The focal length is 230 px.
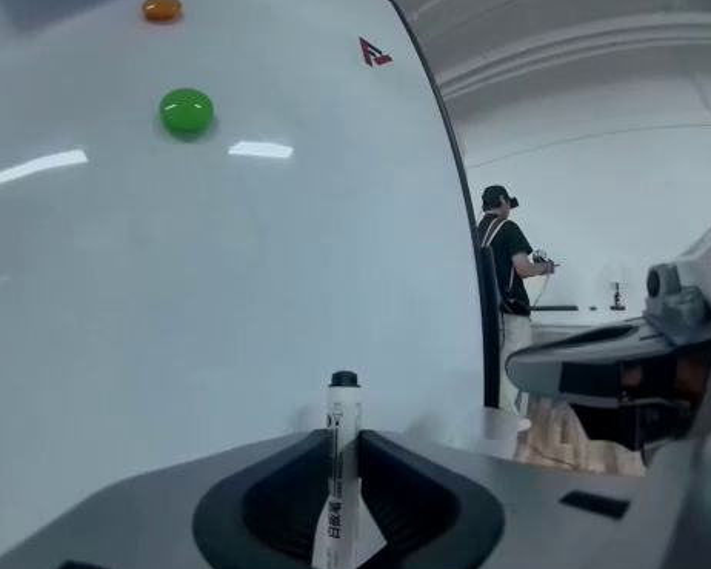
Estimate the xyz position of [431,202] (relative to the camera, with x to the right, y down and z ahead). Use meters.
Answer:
(0.086, -0.094, 0.256)

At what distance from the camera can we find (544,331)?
1331 millimetres

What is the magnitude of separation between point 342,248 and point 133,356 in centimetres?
13.9

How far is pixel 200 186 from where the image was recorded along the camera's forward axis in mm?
108

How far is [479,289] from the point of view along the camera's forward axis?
31.9 centimetres

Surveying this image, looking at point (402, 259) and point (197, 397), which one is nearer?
point (197, 397)

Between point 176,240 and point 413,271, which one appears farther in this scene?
point 413,271

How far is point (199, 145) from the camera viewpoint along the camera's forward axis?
4.24 inches

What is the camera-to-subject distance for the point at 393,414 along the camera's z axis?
18.2 cm

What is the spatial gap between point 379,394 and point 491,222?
1567 mm

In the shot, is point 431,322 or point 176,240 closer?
point 176,240

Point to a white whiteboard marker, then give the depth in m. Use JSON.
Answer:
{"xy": [340, 465], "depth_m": 0.092}

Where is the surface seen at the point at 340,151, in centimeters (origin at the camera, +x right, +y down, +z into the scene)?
(-1.1, -10.6, 17.5)

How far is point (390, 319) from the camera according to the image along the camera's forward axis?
189mm

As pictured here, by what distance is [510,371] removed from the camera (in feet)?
0.467

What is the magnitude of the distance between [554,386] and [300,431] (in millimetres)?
158

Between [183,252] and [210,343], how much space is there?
0.048m

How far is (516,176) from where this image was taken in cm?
191.4
